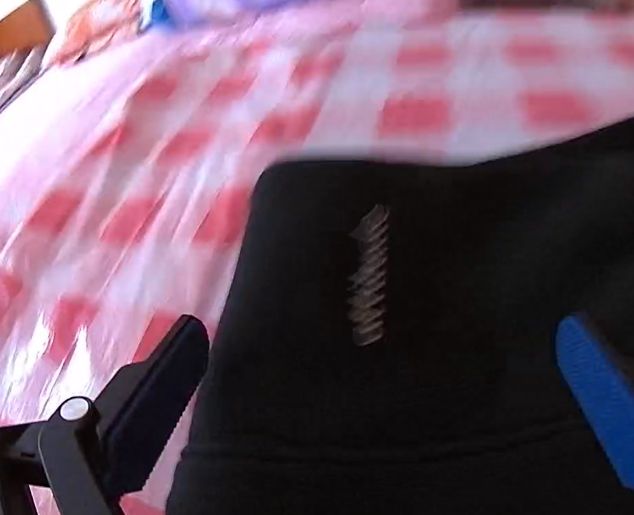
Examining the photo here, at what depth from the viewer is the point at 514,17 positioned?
1.336 ft

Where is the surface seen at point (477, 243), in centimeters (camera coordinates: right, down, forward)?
(7.4, -0.5, 18.8)

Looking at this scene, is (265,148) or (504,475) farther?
(265,148)

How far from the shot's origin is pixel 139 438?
0.265ft

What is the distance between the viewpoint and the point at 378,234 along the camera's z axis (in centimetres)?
19.8

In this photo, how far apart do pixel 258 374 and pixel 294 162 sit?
0.379ft

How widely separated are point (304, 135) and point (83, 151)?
0.926ft

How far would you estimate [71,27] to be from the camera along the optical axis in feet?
4.192

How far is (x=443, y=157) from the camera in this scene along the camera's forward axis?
279 mm

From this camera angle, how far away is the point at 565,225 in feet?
0.578

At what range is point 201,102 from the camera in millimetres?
456

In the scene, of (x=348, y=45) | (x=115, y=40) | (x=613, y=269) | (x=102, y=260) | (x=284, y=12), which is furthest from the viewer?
(x=115, y=40)

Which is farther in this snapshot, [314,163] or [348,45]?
[348,45]

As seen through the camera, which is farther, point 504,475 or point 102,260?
point 102,260

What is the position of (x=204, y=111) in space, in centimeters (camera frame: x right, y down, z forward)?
(-12.8, -15.6, 43.7)

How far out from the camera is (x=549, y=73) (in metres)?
0.313

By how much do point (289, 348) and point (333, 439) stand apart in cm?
4.4

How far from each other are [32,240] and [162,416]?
1.180 feet

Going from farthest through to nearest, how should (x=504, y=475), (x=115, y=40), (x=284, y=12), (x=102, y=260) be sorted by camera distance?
(x=115, y=40) > (x=284, y=12) > (x=102, y=260) > (x=504, y=475)

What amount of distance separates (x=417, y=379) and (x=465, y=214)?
8.4 centimetres

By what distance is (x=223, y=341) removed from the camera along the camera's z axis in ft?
0.622

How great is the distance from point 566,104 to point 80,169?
481 millimetres

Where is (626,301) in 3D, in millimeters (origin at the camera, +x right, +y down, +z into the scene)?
(132, 24, 148)
